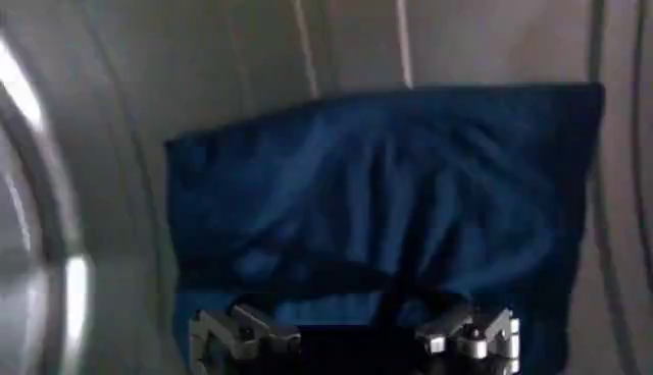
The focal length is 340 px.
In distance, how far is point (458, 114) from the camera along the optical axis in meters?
0.230

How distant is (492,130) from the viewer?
231 millimetres

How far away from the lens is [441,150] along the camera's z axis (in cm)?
23.8

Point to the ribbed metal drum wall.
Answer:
[112, 122]

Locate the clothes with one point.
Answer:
(389, 194)

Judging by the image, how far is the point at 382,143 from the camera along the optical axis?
237mm
